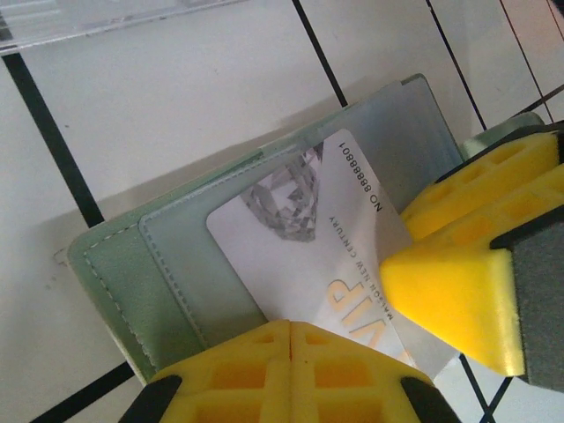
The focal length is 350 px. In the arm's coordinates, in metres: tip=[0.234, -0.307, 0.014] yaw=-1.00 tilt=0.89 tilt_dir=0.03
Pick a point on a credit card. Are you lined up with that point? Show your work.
Credit card: at (300, 239)
Spot straight below the gripper: (269, 338)
Error right in the image ≈ 0.001 m
Error up in the image ≈ 0.026 m
Image right, in the arm's axes = (cos(yaw), sin(yaw)) = (cos(-1.00), sin(-1.00)) = (0.540, -0.841)
Image up, in the arm's axes = (-sin(yaw), cos(yaw)) = (0.841, 0.540)
Move = error right × image right + error up × image up = 0.001 × (0.540, -0.841) + 0.026 × (0.841, 0.540) = (0.022, 0.013) m
Goal = tip + move = (0.234, -0.307) + (0.022, 0.013) = (0.256, -0.294) m
Distance to move = √(0.022² + 0.013²) = 0.026 m
Lined up (within 0.02 m)? 0.026 ≥ 0.02, so no
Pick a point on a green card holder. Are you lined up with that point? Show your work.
Green card holder: at (124, 274)
Spot straight below the gripper: (269, 338)
Error right in the image ≈ -0.042 m
Error up in the image ≈ 0.015 m
Image right, in the arm's axes = (cos(yaw), sin(yaw)) = (cos(-1.00), sin(-1.00)) = (0.540, -0.841)
Image up, in the arm's axes = (-sin(yaw), cos(yaw)) = (0.841, 0.540)
Move = error right × image right + error up × image up = -0.042 × (0.540, -0.841) + 0.015 × (0.841, 0.540) = (-0.010, 0.043) m
Goal = tip + move = (0.234, -0.307) + (-0.010, 0.043) = (0.224, -0.264) m
Distance to move = √((-0.010)² + 0.043²) = 0.044 m
Lined up (within 0.02 m)? 0.044 ≥ 0.02, so no
